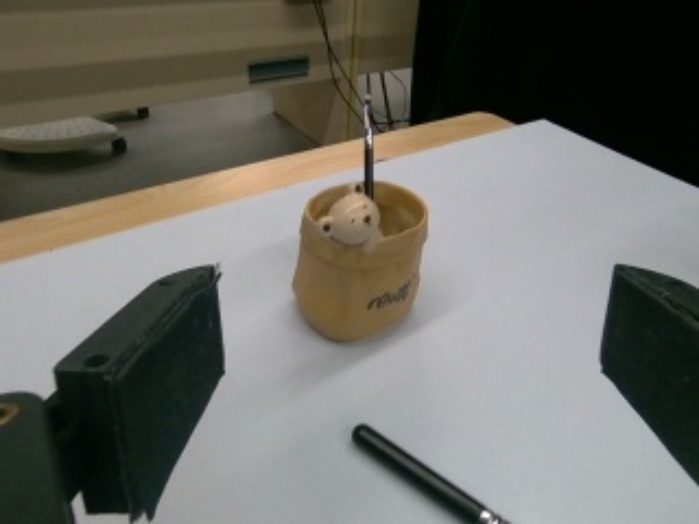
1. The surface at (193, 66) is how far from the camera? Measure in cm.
The surface at (193, 66) sits about 139.4cm away.
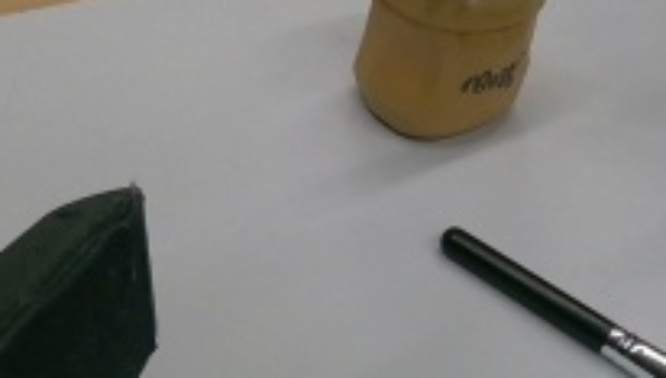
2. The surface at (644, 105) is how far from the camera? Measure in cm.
The surface at (644, 105) sits about 37.1cm away.
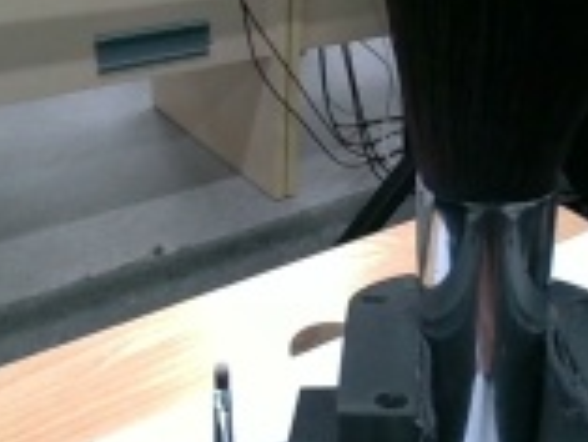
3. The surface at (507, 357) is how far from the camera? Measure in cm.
The surface at (507, 357) sits about 8.5cm away.
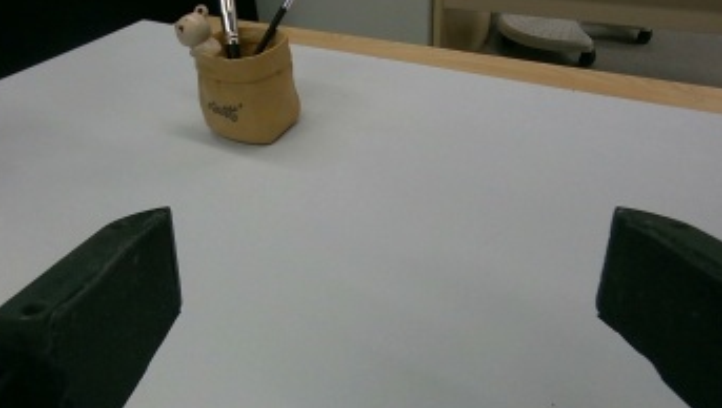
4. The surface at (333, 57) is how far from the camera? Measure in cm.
The surface at (333, 57) sits about 51.3cm away.
